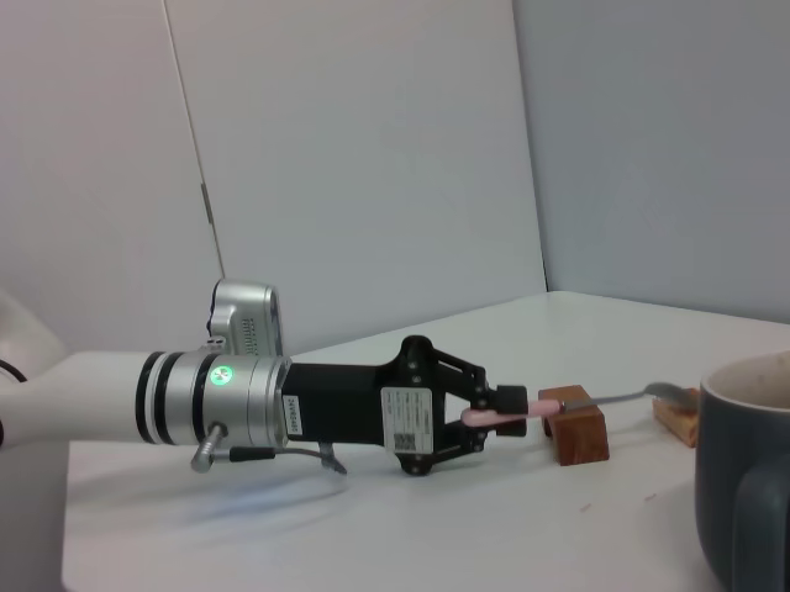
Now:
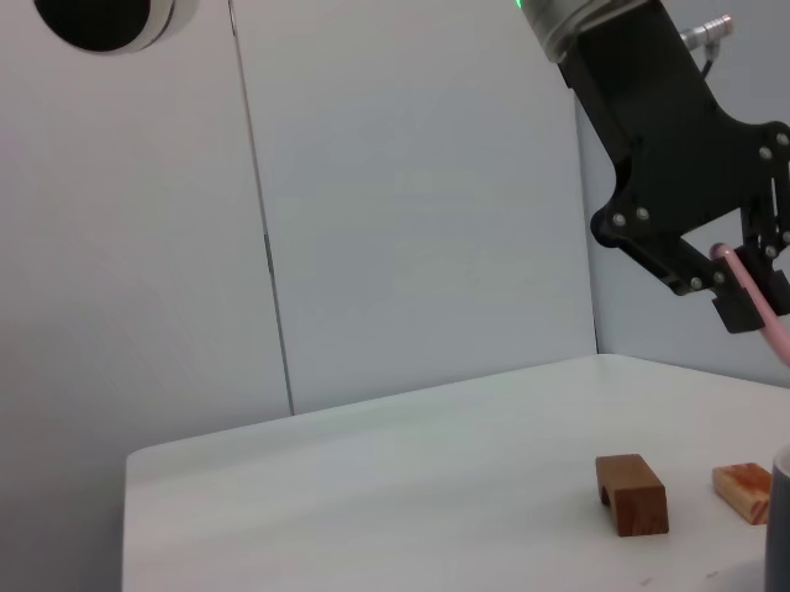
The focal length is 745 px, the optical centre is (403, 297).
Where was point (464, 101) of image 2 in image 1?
[403, 38]
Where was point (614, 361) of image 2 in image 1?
[562, 298]
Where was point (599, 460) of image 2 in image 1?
[541, 393]
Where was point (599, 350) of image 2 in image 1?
[548, 288]
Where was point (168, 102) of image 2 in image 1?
[89, 47]
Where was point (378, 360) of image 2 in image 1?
[327, 309]
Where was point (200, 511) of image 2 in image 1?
[145, 467]
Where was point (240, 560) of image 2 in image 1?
[184, 513]
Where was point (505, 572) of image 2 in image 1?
[449, 507]
